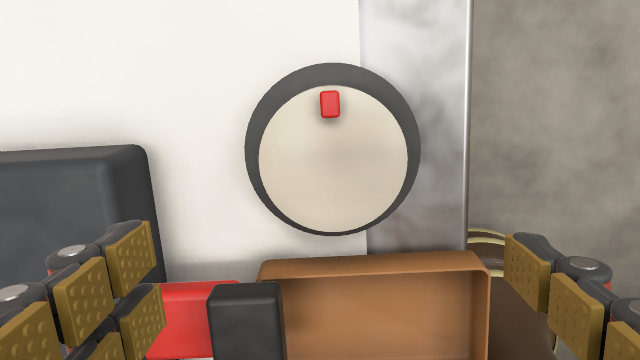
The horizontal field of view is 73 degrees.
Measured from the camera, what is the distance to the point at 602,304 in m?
0.11

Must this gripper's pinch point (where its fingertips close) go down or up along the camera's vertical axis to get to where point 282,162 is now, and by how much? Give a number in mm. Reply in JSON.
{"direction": "up", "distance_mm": 47}

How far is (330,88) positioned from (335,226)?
0.12m

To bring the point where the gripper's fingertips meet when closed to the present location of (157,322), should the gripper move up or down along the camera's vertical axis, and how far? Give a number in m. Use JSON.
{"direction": "down", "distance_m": 0.022}

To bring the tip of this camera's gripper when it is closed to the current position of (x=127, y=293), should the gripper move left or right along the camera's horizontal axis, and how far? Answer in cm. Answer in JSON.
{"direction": "left", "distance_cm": 6.8}

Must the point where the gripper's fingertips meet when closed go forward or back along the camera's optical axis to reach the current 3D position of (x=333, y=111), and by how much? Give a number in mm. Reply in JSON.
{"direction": "forward", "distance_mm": 181}

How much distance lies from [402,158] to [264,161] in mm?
120

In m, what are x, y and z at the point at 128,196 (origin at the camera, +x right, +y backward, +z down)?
(-0.167, -0.375, 0.014)

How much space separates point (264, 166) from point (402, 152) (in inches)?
4.74

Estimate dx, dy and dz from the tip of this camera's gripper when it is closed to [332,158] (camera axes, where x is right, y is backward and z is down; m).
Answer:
(0.007, -0.201, -0.051)

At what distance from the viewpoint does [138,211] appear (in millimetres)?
393

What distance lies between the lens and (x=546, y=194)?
1.40 meters

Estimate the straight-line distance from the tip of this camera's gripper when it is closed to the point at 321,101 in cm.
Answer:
20.3

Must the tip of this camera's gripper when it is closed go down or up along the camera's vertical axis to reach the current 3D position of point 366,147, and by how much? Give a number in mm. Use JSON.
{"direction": "up", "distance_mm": 60}

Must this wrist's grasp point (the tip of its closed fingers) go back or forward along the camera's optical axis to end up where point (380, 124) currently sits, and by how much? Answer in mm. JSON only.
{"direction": "forward", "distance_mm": 196}

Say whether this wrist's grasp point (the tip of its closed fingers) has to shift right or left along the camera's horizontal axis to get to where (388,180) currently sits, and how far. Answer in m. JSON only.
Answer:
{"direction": "right", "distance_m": 0.056}

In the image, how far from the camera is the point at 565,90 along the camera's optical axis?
131.6cm

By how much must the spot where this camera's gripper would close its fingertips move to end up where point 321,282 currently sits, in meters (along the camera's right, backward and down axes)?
(-0.002, -0.279, 0.074)

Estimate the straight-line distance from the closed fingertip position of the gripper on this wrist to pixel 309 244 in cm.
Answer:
27.5

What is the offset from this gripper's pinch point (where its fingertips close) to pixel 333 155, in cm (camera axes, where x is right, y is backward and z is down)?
(0.8, -20.0, -5.3)
